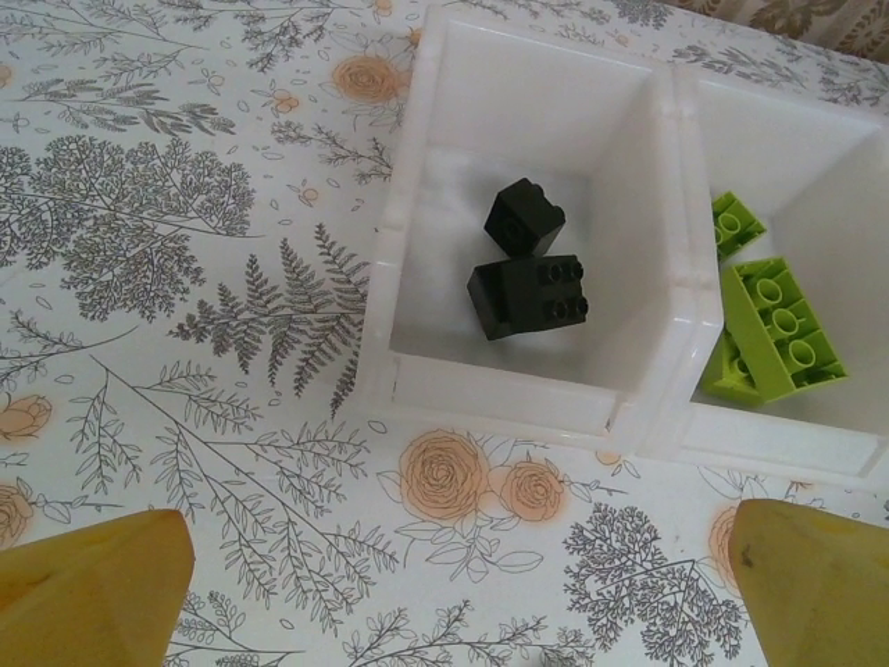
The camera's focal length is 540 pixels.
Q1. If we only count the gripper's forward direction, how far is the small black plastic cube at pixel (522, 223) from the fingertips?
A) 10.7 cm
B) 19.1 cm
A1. B

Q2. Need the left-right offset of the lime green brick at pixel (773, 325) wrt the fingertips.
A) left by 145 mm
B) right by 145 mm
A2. B

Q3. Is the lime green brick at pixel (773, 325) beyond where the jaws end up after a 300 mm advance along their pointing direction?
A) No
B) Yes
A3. A

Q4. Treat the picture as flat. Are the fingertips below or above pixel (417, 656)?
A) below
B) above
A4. B

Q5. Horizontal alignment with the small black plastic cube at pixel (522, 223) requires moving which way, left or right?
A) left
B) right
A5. B

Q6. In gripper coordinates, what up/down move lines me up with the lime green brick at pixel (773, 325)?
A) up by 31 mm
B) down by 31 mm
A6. B

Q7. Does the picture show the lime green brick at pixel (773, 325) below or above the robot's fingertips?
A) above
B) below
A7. A

